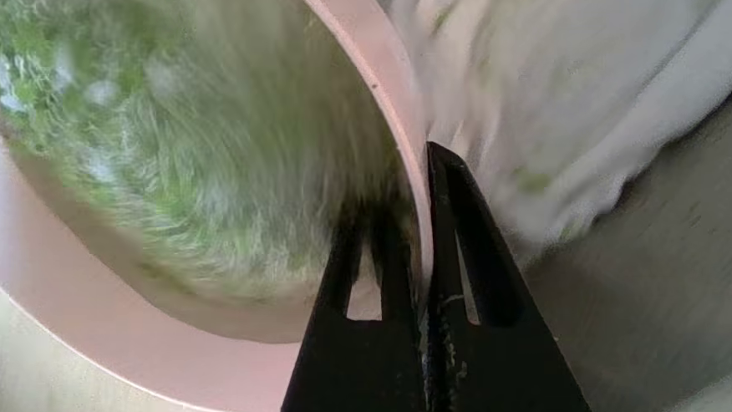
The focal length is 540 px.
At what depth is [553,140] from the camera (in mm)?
392

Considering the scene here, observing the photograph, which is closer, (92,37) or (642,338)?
(92,37)

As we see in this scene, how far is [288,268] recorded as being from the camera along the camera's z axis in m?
0.16

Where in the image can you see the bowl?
(97, 231)

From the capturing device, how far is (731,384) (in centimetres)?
23.2

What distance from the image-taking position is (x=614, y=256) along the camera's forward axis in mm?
362

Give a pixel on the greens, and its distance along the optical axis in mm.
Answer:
(97,123), 154 mm

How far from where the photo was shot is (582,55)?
364 mm

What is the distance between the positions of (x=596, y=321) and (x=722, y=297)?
90 millimetres

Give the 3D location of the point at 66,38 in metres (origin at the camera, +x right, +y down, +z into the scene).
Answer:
(-0.080, -0.045, 0.141)

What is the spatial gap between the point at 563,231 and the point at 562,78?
11.5cm

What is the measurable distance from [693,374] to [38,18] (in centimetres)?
29.3

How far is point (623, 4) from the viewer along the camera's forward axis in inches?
13.46

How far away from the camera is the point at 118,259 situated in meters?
0.18

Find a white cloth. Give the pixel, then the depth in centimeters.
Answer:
(573,46), 36.3 centimeters

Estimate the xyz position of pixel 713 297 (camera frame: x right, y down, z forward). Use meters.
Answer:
(0.170, 0.045, 0.267)

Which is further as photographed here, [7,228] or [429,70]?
[429,70]

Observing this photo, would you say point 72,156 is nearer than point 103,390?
Yes

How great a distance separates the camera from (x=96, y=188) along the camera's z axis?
0.546ft

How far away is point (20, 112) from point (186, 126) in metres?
0.05
